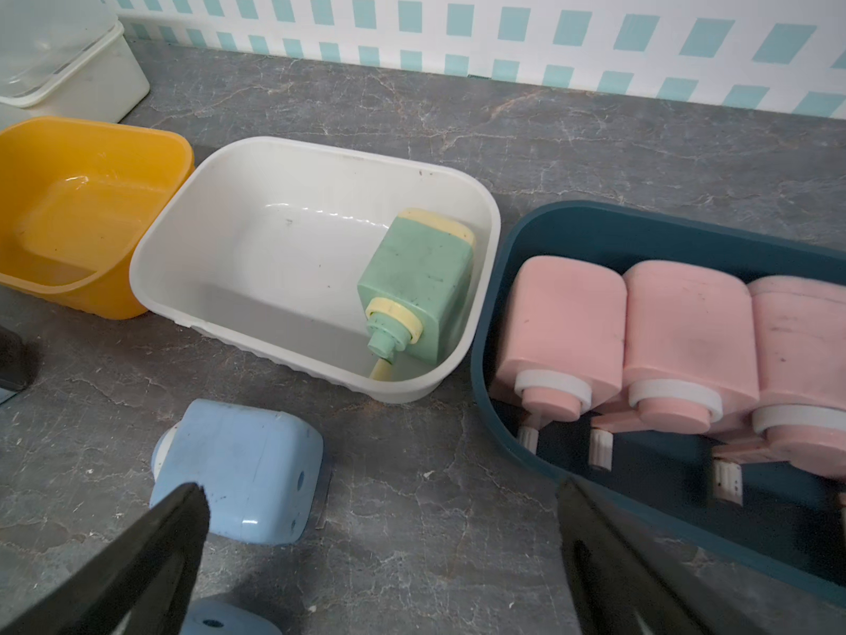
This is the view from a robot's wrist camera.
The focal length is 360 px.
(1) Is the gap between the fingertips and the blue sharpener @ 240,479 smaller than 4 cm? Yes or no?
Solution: no
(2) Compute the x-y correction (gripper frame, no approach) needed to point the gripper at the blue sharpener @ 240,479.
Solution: left 6.4 cm, down 5.0 cm
